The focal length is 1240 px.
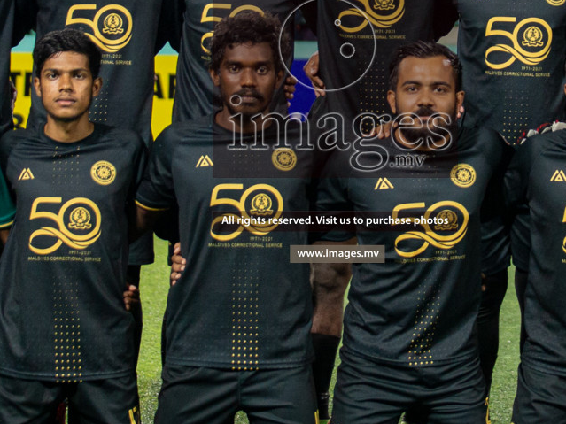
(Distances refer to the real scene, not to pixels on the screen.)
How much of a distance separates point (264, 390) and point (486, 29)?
149 centimetres

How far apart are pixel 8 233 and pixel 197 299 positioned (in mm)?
657

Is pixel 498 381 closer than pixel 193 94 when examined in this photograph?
No

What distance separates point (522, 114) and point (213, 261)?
1.24 m

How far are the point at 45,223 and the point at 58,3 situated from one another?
35.3 inches

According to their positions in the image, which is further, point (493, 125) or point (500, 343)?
point (500, 343)

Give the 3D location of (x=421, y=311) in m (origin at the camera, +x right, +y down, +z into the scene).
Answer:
(0.43, 0.31, 3.90)

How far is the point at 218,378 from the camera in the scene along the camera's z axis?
387 centimetres

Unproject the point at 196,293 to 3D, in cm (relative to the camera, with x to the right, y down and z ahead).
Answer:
(-27, 25, 389)

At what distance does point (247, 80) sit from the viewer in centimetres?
385

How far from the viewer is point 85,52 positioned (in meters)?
3.92

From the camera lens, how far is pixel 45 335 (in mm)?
3912

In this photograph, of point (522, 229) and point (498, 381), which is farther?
point (498, 381)

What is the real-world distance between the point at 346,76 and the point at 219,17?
1.73 ft

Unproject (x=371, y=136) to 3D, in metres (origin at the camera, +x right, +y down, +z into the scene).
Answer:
(0.29, -0.25, 4.09)

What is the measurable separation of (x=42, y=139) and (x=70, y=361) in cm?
71

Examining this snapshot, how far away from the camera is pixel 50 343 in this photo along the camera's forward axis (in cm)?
391

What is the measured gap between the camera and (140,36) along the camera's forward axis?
4400 millimetres

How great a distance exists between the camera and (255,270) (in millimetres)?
3865

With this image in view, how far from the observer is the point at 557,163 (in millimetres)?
3918

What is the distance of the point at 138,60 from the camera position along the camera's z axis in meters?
4.40
